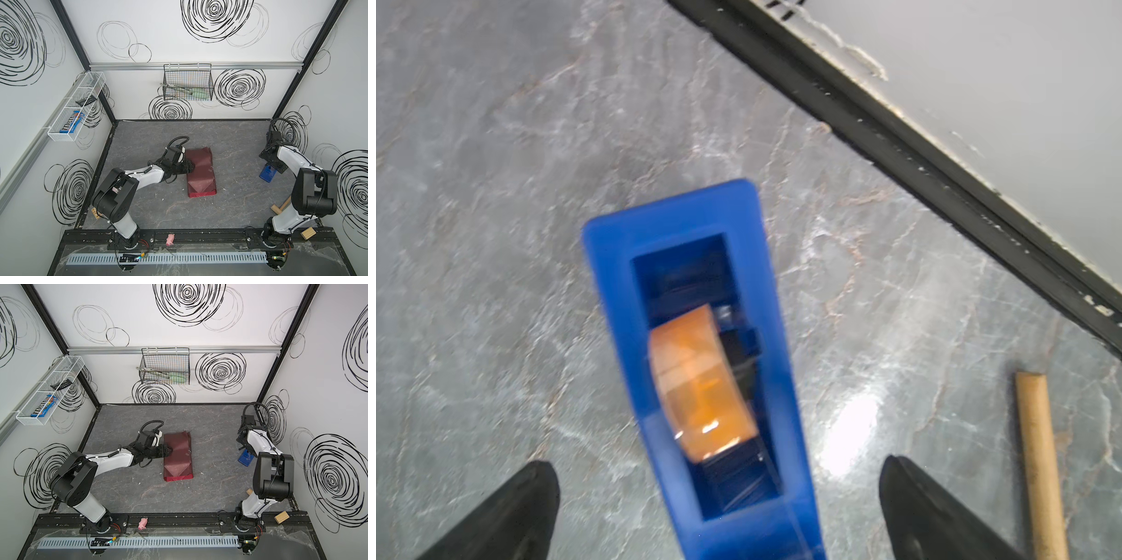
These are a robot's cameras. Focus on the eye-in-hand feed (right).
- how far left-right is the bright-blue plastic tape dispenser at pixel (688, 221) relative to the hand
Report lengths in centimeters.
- 1.1 cm left
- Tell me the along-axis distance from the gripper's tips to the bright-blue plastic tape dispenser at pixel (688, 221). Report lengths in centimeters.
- 4.3 cm
